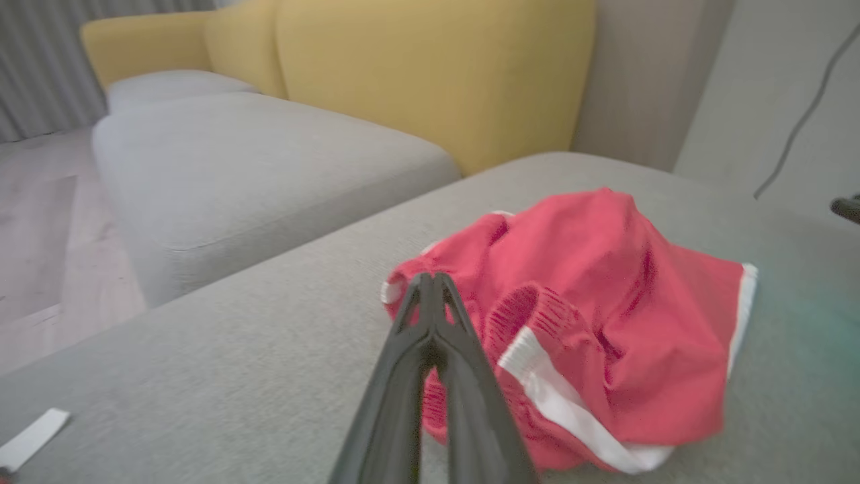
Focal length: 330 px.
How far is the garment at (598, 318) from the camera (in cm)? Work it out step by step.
Actual size ≈ 16.7 cm
Endpoints: (496, 213), (711, 434)
Size in the image = √((711 - 496)² + (434 - 213)²) = 308 px
Distance from the camera = focal length × actual size / size in the image = 330 × 16.7 / 308 = 17.9 cm
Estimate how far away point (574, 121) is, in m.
0.777
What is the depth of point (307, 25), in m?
1.014
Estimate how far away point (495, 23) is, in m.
0.559
